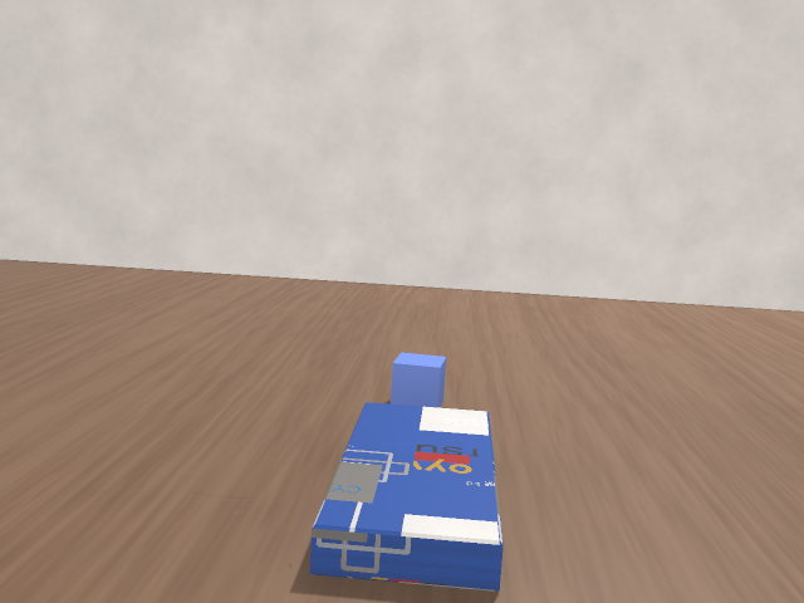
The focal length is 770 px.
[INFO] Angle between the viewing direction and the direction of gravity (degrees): 80
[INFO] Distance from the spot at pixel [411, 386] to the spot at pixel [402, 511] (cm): 13
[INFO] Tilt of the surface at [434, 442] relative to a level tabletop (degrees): 0
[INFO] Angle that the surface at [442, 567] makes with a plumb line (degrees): 0
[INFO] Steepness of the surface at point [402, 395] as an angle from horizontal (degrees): 90
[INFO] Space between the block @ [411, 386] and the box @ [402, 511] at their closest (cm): 3
